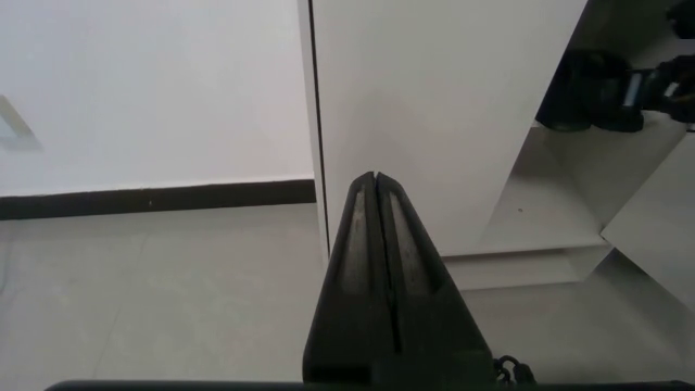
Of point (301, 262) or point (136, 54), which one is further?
point (301, 262)

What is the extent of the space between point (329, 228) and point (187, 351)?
29.8cm

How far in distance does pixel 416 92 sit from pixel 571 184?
1.315 feet

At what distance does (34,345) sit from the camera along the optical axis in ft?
1.675

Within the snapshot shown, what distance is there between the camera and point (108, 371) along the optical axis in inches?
19.23

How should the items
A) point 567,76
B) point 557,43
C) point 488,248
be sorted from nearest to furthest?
point 557,43 < point 567,76 < point 488,248

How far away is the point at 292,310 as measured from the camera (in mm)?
543

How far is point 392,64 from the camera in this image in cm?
27.1

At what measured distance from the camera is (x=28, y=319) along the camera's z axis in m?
0.533

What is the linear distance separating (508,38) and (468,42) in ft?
0.103

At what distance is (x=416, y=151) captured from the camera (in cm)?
33.7

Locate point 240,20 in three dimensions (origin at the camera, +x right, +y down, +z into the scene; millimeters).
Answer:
(-132, -227, 442)

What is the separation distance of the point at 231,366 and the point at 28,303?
35.2 cm

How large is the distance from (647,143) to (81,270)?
844 millimetres

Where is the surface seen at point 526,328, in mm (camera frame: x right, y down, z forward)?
(278, 199, 535)

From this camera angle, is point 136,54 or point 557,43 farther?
point 136,54

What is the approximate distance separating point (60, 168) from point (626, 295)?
3.138 feet

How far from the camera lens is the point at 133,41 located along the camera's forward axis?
451 millimetres

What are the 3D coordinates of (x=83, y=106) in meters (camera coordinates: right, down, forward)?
(-0.381, -0.135, 0.505)

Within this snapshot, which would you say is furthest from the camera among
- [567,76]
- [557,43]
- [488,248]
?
[488,248]

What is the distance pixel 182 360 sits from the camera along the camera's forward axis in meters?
0.498

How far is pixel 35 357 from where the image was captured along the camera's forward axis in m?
0.500

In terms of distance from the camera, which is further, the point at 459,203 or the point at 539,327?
the point at 539,327
